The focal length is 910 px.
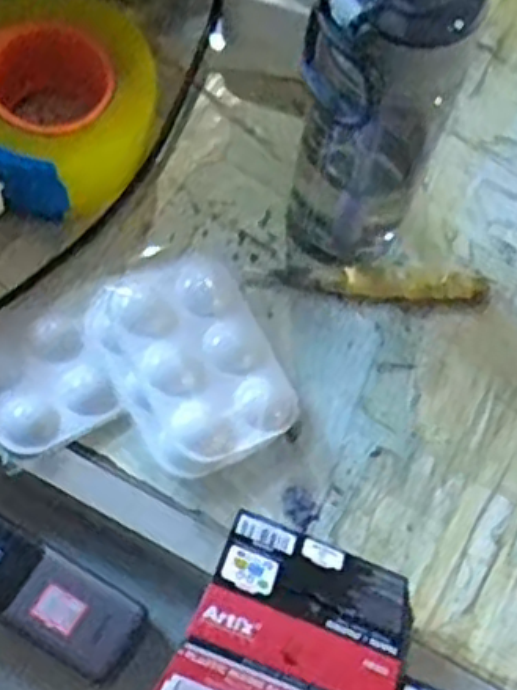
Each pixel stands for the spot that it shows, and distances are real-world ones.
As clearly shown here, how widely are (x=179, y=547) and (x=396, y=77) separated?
0.272m

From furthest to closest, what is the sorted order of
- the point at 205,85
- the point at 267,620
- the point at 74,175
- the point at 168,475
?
the point at 205,85, the point at 74,175, the point at 168,475, the point at 267,620

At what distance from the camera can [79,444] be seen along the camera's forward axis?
540 mm

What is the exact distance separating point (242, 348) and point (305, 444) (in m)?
0.070

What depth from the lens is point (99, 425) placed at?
541 millimetres

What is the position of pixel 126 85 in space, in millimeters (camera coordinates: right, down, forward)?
(-87, -165, 620)

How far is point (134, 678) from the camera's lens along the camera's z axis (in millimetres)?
565

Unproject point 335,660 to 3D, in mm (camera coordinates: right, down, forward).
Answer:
(37, 151, 423)

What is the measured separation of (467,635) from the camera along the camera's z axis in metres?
0.516

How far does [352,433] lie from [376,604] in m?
0.133

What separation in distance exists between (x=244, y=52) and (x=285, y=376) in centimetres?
23.1

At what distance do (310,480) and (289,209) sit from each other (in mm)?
181

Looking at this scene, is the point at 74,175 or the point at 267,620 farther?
the point at 74,175

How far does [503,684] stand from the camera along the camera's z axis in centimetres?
50.6

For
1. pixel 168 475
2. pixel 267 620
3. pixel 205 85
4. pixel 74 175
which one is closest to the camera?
pixel 267 620

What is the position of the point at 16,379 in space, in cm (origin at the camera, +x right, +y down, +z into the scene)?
(-14.6, 2.2, 54.8)

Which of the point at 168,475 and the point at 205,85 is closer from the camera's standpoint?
the point at 168,475

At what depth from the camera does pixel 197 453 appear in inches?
20.65

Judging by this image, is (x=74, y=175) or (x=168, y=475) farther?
(x=74, y=175)

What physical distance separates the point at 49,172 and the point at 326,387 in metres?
0.212

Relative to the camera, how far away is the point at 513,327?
60.3cm

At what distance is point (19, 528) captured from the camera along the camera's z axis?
21.40 inches

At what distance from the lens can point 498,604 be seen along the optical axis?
52.8 cm
